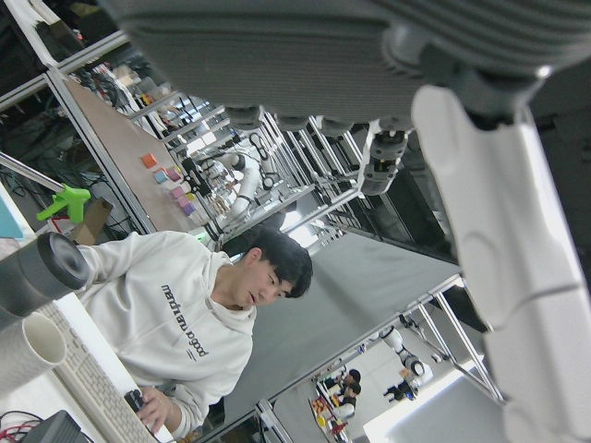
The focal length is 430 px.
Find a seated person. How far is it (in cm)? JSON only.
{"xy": [185, 324], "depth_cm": 127.4}
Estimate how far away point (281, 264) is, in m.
1.26
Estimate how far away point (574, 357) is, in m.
0.07
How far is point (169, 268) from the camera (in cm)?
131.8
